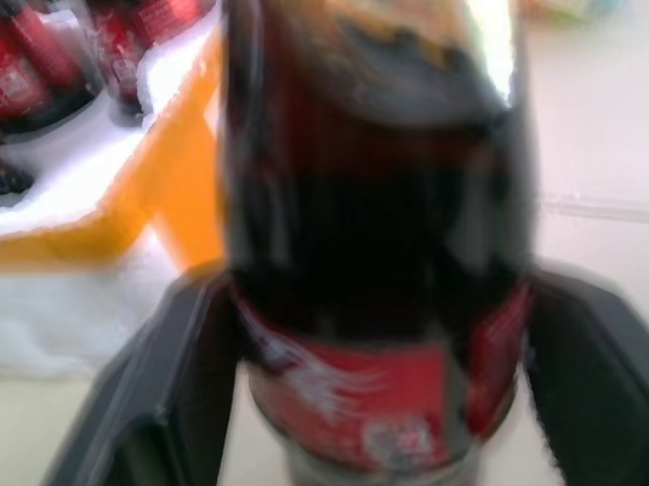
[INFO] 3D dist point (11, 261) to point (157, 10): 114 mm
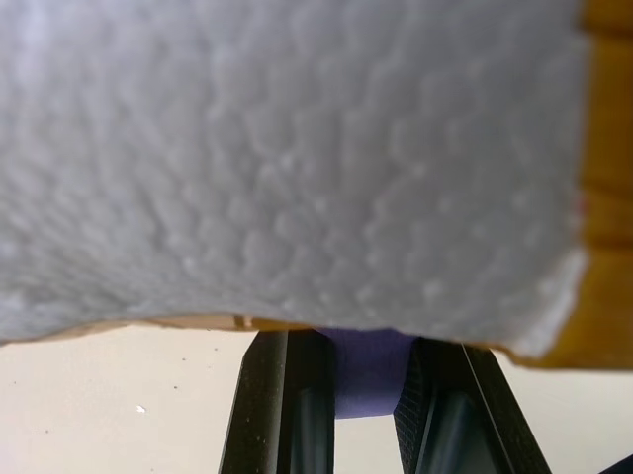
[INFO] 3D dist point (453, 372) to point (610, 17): 52 mm
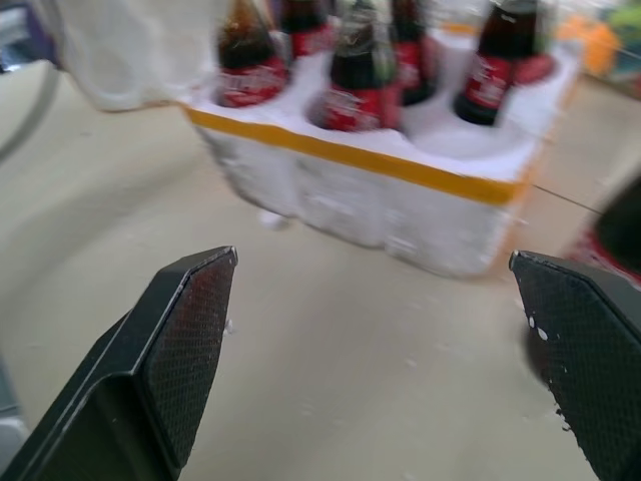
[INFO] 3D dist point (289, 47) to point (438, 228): 202 mm
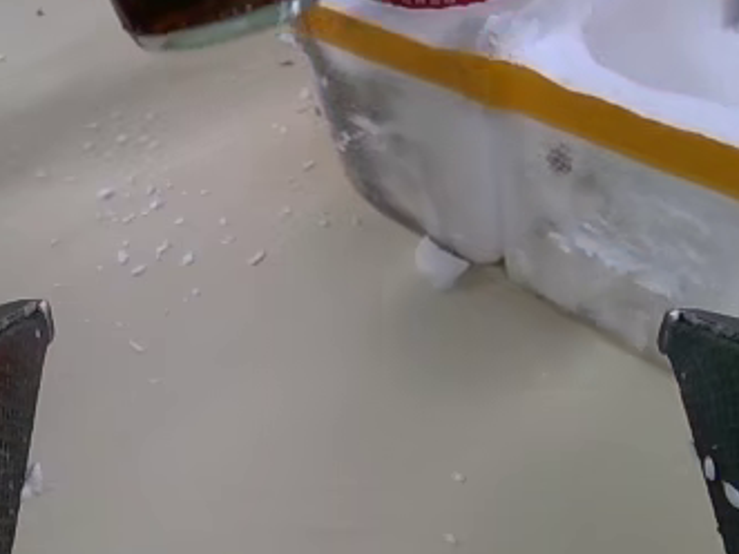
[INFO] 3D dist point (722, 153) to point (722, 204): 15 mm
